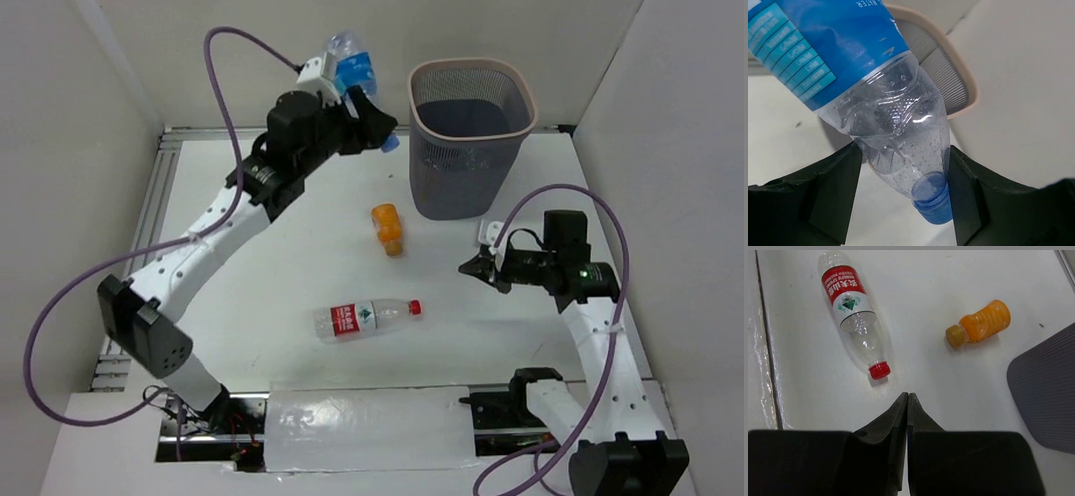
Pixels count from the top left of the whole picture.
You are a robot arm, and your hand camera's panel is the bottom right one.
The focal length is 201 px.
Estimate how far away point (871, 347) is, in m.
0.34
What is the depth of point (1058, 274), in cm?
52.2
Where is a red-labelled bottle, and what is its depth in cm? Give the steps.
Position in the image: (853, 316)
Edge pixels: (837, 323), (872, 307)
Span in the image = √((872 − 837)² + (323 − 307)²) = 38 px
True span ≈ 6.2 cm
Depth = focal length × true span ÷ span in the image = 201 × 6.2 ÷ 38 = 32.8 cm
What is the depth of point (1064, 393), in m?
0.29
